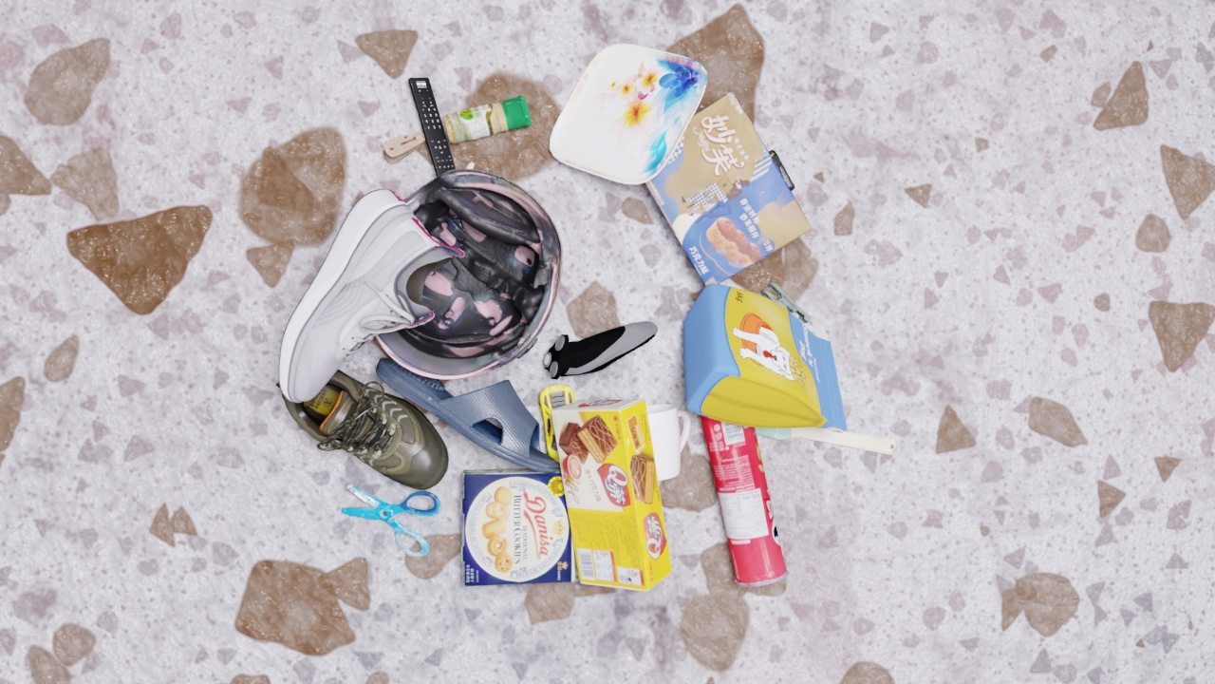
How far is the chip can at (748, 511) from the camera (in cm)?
115.3
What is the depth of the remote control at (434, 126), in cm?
114.4
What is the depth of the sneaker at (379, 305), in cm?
97.7
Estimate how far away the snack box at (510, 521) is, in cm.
112.8
